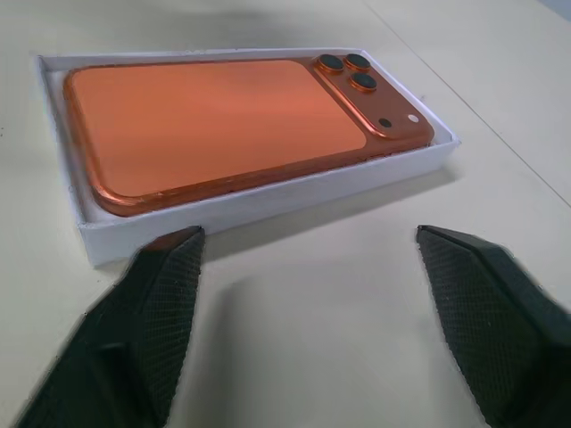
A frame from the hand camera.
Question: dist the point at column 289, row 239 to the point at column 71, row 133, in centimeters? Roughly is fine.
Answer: 9 cm

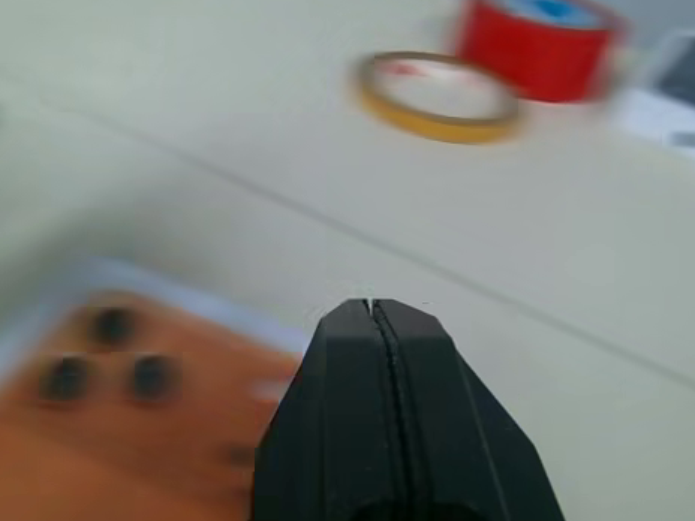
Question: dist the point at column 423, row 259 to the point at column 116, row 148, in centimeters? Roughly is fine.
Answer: 16 cm

